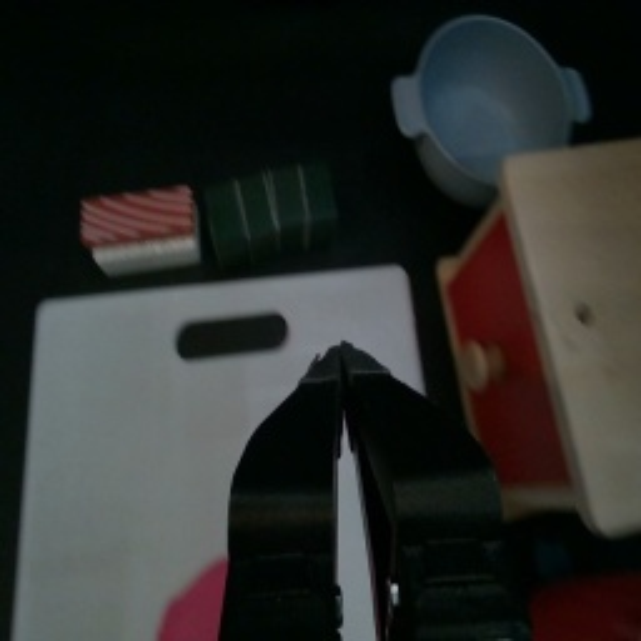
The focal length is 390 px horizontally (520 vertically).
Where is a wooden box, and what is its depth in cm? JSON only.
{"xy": [589, 276], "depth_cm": 19.5}
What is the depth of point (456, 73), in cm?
34.8
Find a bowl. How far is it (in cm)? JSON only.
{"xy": [494, 101], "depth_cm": 35.7}
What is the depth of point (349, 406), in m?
0.123
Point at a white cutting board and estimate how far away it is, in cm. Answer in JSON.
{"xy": [151, 476], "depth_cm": 26.9}
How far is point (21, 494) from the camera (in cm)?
26.1
